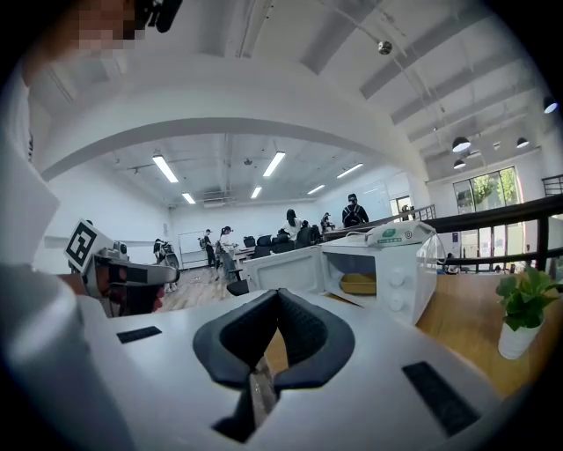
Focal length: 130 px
In this picture, how far from the camera is point (394, 249), in mm? 288 millimetres
In this picture, how far from the camera is the container located at (358, 284), in mm? 445 millimetres
In this picture, how far from the camera is point (237, 127), in mm? 1094 millimetres
In this picture, how far from the camera is point (282, 100), in mm? 1189 millimetres
In this picture, how far from the camera is point (181, 210), in mm? 5199 millimetres
In this picture, how far from the camera is point (342, 127), in mm? 1515 millimetres
Work out whether point (229, 163) or point (274, 263) is the more distant one. Point (229, 163)
